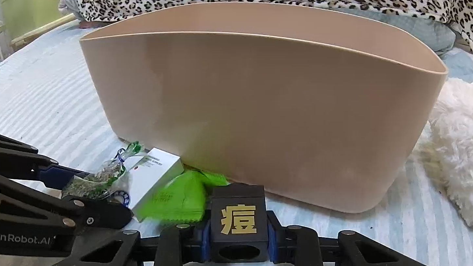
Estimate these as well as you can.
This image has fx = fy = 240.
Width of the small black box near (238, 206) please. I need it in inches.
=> about 1.1 in
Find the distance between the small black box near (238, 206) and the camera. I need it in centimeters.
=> about 12.4 cm
